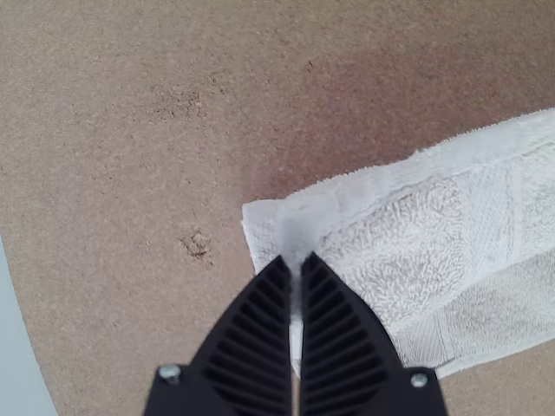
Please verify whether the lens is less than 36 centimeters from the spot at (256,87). yes
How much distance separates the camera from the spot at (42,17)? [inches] It's about 8 inches away.
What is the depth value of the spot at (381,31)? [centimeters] It's 22 centimeters away.
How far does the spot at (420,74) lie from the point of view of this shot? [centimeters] 23 centimeters from the camera.
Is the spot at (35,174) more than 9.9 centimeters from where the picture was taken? yes
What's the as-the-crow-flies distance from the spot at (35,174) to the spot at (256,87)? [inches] Around 5 inches, point to point.
